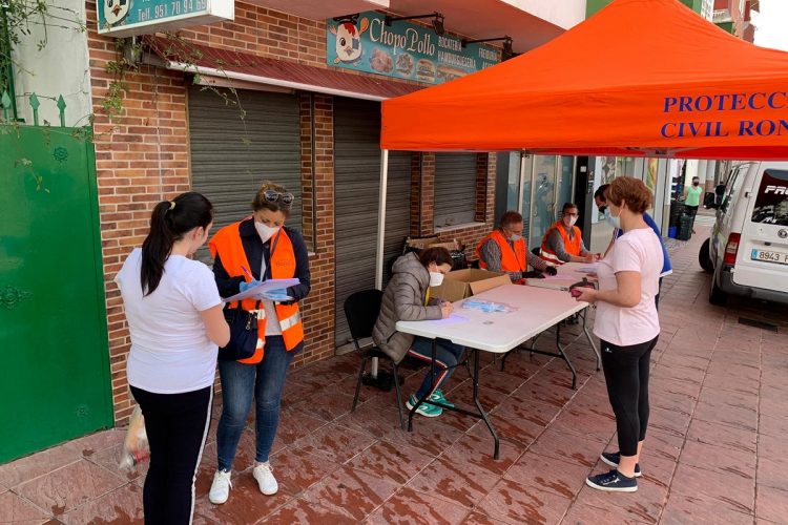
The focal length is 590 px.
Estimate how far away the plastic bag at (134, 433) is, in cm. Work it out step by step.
Endpoints: (138, 405), (125, 470)
Physical span: about 33.3 cm
Span in the image = sqrt((138 - 125)^2 + (470 - 405)^2) = 66 px
Distance from the camera = focal length * physical span / span in the image = 590 * 33.3 / 66 = 297.7 cm
